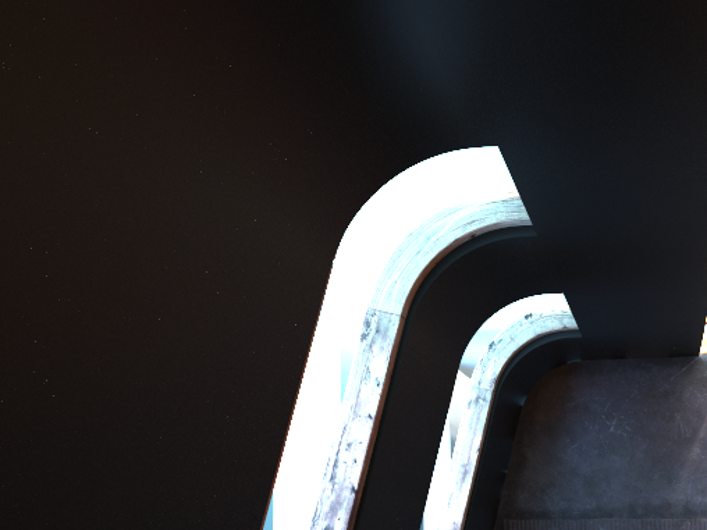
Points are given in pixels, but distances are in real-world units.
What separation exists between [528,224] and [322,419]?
3878 mm

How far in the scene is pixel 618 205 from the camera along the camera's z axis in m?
5.44

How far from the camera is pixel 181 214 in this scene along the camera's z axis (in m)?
3.31

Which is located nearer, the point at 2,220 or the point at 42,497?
the point at 2,220

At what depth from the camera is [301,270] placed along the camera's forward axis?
434 cm

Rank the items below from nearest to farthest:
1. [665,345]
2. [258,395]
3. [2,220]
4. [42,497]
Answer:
[2,220] → [42,497] → [258,395] → [665,345]

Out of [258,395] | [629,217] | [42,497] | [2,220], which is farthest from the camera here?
[629,217]

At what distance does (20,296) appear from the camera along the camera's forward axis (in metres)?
2.64

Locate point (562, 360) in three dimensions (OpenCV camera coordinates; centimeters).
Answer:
(178, 81, 1042)

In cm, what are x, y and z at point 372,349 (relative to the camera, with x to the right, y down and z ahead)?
(9, 41, 597)

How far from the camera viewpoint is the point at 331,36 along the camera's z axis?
136 inches

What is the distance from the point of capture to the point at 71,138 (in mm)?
2690

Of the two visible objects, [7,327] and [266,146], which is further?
[266,146]

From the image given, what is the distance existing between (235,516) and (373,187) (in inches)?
51.3

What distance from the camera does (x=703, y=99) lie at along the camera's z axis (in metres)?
4.10

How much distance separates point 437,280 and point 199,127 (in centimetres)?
300

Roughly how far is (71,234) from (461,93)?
169 centimetres

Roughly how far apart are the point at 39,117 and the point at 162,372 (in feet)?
3.48

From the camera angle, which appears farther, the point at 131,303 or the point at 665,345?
the point at 665,345

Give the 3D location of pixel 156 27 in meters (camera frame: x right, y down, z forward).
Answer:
(-0.47, -0.57, 2.87)

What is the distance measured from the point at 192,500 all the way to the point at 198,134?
1209 mm

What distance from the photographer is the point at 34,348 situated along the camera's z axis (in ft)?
8.99

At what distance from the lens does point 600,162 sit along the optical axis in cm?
479
